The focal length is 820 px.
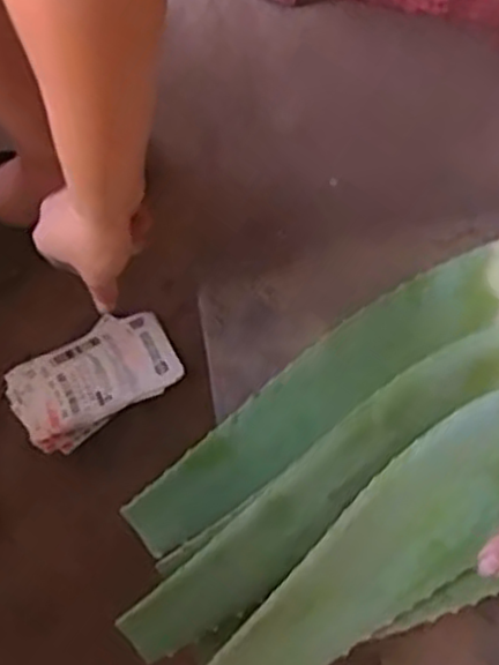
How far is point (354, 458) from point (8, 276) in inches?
14.90

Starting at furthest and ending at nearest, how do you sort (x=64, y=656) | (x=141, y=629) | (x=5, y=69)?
(x=64, y=656), (x=141, y=629), (x=5, y=69)

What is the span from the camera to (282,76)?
85.0 cm

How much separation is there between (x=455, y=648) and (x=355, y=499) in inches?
6.18

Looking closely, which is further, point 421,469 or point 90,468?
point 90,468

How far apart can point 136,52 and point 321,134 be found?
16.50 inches

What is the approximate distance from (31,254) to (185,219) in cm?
15.8

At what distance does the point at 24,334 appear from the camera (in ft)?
2.65

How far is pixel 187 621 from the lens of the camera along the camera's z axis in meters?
0.67

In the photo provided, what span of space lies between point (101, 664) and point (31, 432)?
0.723ft

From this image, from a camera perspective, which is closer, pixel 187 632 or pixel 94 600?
pixel 187 632

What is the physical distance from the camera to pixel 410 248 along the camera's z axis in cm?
72.8

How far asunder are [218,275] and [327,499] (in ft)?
0.72

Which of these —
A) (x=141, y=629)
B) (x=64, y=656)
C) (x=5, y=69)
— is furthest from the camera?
(x=64, y=656)

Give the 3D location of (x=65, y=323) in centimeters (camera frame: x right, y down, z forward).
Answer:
(-18.3, -0.9, 81.3)

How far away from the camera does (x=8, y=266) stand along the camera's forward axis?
78.5 centimetres

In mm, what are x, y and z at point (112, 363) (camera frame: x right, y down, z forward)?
(-132, 29, 794)

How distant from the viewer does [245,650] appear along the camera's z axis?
65.2 centimetres

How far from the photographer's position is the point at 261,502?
0.64 m

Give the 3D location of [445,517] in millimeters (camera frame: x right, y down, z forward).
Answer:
(149, 139, 641)

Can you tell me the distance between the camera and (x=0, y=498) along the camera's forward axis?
0.80 m

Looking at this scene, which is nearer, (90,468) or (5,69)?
(5,69)

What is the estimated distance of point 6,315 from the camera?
0.80 meters
